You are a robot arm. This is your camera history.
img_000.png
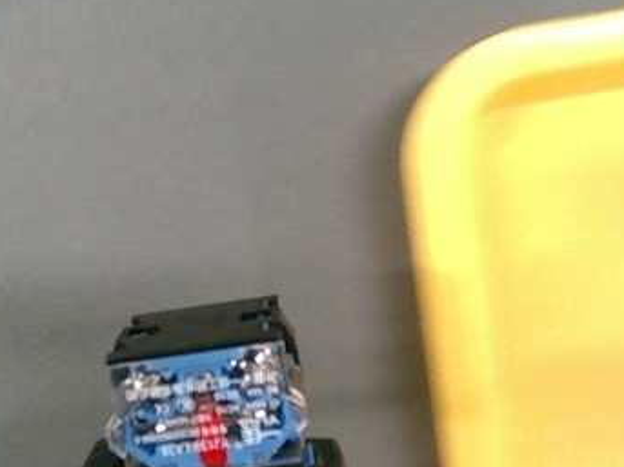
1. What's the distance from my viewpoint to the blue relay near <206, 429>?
13.1 cm
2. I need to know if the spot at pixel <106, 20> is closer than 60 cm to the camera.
yes
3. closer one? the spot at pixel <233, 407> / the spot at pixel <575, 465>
the spot at pixel <233, 407>
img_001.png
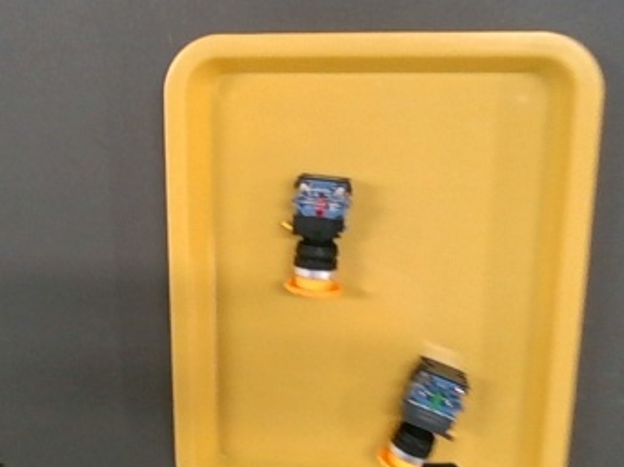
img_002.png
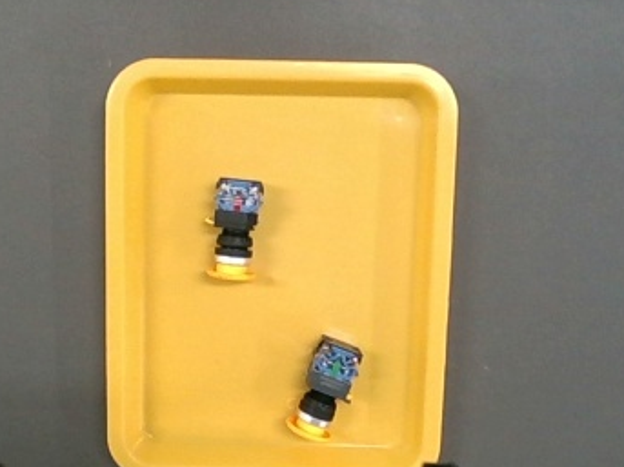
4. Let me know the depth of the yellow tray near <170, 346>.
57.1 cm
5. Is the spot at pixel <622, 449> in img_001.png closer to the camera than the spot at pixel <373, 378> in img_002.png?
yes
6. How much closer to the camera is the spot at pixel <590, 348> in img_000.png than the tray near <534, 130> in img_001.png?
19.7 cm
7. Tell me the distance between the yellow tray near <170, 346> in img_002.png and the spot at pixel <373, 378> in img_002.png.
16.9 cm
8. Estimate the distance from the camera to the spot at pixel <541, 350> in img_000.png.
25.9 cm
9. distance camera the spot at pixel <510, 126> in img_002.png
56.8 cm
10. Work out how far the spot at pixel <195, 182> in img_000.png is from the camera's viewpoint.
25.1 cm
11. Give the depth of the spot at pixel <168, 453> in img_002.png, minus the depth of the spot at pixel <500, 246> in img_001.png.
9.4 cm
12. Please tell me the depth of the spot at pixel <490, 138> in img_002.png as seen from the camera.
56.8 cm
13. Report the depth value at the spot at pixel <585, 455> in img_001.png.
50.0 cm
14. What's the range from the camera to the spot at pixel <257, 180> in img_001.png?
48.1 cm
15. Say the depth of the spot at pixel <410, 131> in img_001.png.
46.5 cm
